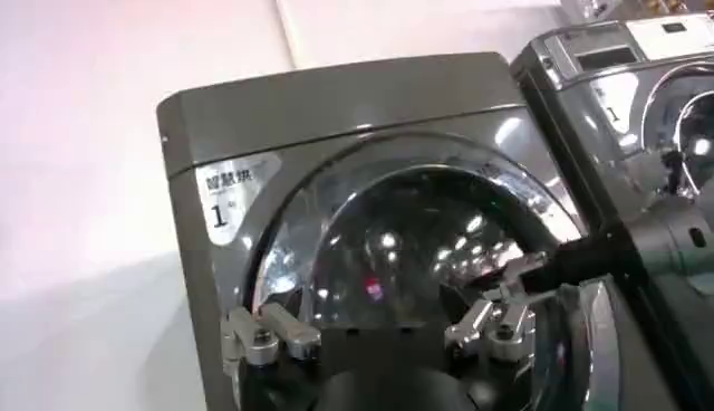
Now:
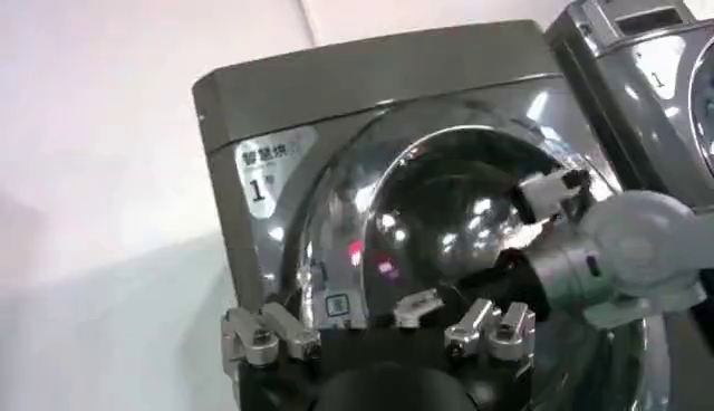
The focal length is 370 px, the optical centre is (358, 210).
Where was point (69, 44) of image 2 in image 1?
[37, 53]
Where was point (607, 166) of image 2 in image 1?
[567, 196]
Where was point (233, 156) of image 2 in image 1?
[195, 181]
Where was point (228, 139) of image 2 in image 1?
[190, 162]
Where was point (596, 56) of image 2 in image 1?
[557, 89]
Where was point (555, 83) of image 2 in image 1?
[519, 113]
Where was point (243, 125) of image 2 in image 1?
[208, 149]
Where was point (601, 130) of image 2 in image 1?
[563, 159]
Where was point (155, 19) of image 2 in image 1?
[130, 32]
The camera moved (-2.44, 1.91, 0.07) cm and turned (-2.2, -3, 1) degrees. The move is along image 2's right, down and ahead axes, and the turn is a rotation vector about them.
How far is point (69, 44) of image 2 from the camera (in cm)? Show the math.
Same point in image 1: (37, 53)
Lens distortion: small
Without the rotation = (37, 53) rotated by (2.2, 3, -1) degrees = (62, 48)
Shift in x = 62 − 69 = -7 px, too small to triangulate
Depth by eye ≈ 135.1 cm
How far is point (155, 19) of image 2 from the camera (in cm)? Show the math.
Same point in image 1: (130, 32)
Lens distortion: small
Without the rotation = (130, 32) rotated by (2.2, 3, -1) degrees = (149, 24)
Shift in x = 149 − 155 = -6 px, too small to triangulate
Depth by eye ≈ 144.3 cm
